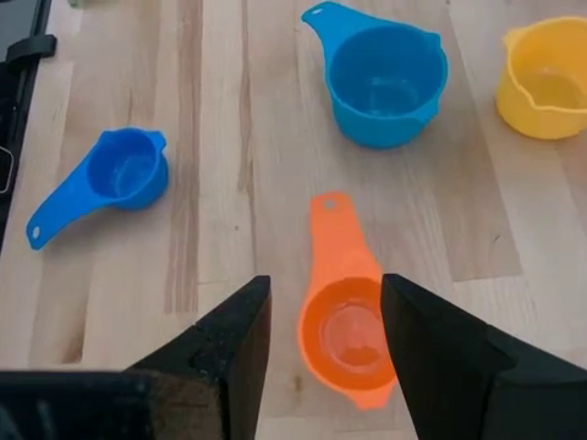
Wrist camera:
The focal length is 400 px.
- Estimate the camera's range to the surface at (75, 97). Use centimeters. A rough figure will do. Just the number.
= 39
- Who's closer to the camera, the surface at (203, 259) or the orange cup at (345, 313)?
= orange cup at (345, 313)
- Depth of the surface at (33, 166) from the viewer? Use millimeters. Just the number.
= 370
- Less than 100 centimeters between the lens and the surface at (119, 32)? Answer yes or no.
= yes
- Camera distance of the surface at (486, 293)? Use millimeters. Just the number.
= 270
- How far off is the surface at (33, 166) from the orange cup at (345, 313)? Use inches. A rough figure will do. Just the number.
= 13
